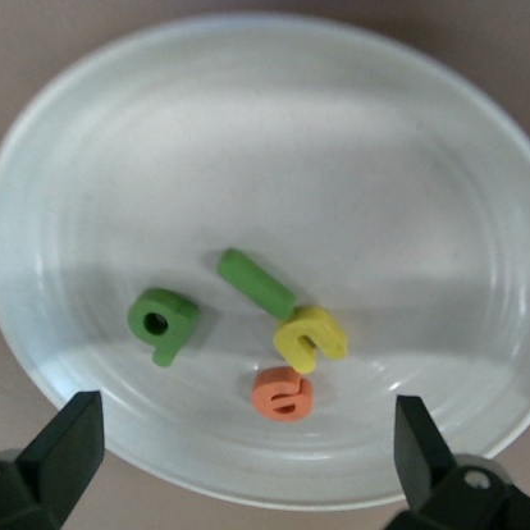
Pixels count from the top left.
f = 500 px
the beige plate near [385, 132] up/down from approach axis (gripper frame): Up 0.089 metres.
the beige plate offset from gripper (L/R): Right 0.041 metres.
